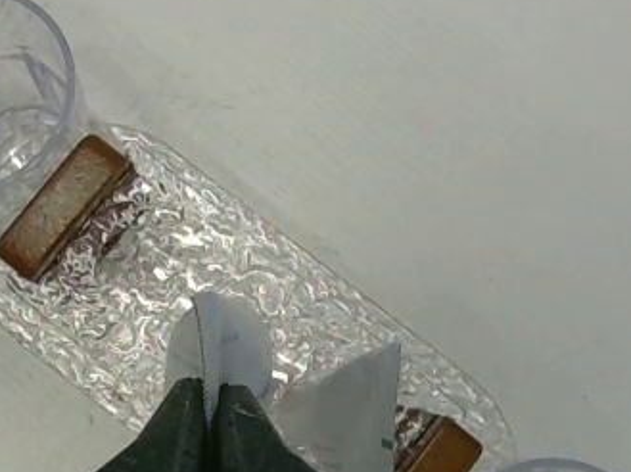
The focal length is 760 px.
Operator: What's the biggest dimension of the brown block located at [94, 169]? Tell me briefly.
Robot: Approximately 5.9 cm.
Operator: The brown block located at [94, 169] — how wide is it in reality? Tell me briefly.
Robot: Approximately 2.0 cm.
